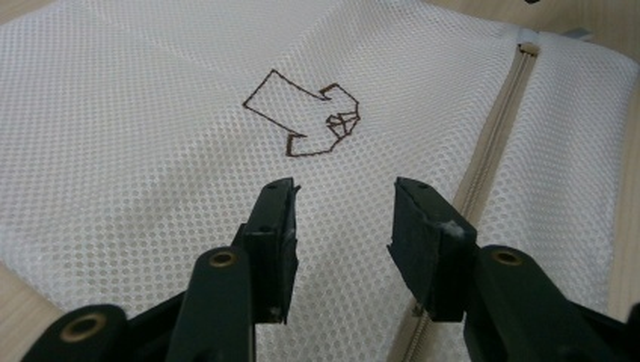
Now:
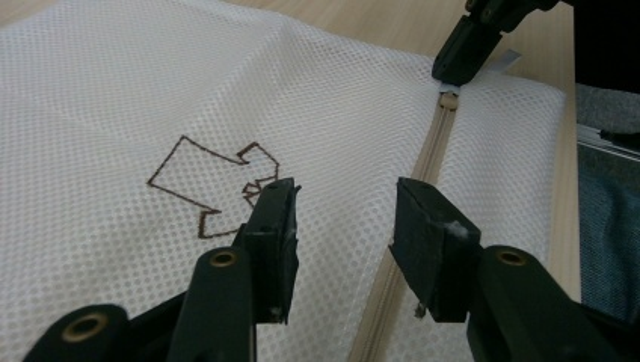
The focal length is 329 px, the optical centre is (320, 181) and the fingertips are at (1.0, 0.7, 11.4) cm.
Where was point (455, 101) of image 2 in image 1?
[536, 47]
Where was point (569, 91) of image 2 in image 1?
out of view
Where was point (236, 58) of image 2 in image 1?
[319, 9]
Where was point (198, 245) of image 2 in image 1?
[286, 161]
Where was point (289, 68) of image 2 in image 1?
[366, 23]
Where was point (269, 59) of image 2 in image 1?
[349, 13]
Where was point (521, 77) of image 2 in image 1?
[597, 42]
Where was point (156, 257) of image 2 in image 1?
[249, 166]
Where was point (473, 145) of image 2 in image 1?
[550, 93]
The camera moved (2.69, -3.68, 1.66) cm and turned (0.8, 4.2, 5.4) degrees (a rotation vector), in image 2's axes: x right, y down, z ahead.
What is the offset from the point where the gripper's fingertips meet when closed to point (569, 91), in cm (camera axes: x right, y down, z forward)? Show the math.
In image 1: out of view, so can't triangulate
Estimated depth ≈ 23.2 cm
Right of the camera ≈ 17.8 cm
Down from the camera ≈ -6.4 cm
Offset = (right, down, depth) − fingertips = (17.8, -6.4, 23.2) − (1.0, 0.7, 11.4) = (16.8, -7.1, 11.8) cm
Would closing now pinch that exact spot? no
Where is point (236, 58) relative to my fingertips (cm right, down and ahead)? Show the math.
In image 1: (319, 9)
Lens distortion: small
With the camera's turn undone = (319, 9) rotated by (-0.8, -4.2, -5.4) degrees = (279, 16)
Disparity in x = 279 − 236 = 43 px
Pixels from centre = 279 − 320 = -41 px
Depth = (focal length × move right − pixels from centre × move ahead) / disparity = (329 × 2.69 − (-41) × 1.66) / 43 = (885.01 − (-68.06)) / 43 = 953.07 / 43 = 22.2 cm
Right of the camera = (x − centre x) × depth / focal length = (236 − 320) × 22.2 / 329 = -5.7 cm
Down from the camera = (y − centre y) × depth / focal length = (58 − 181) × 22.2 / 329 = -8.3 cm
Offset = (right, down, depth) − fingertips = (-5.7, -8.3, 22.2) − (1.0, 0.7, 11.4) = (-6.7, -9.0, 10.8) cm
Would closing now pinch that exact spot? no
